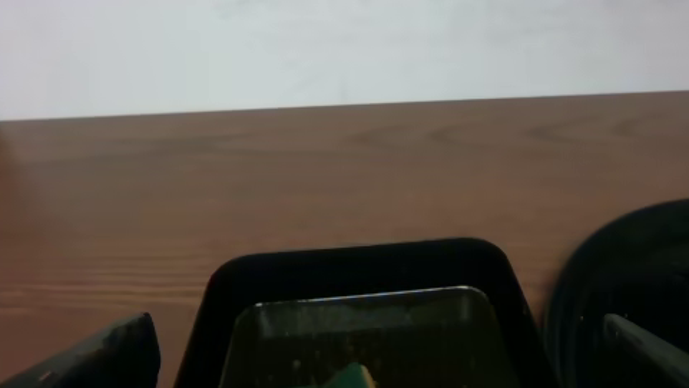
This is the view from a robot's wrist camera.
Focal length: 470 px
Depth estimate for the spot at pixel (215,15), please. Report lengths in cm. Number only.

55.6

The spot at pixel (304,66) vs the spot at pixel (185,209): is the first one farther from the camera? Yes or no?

Yes

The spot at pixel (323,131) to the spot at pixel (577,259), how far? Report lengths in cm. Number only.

32.7

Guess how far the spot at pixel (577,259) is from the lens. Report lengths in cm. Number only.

31.3

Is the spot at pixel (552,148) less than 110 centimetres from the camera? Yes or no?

Yes

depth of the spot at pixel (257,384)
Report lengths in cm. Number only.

27.9

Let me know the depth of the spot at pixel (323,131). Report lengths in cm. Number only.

55.4

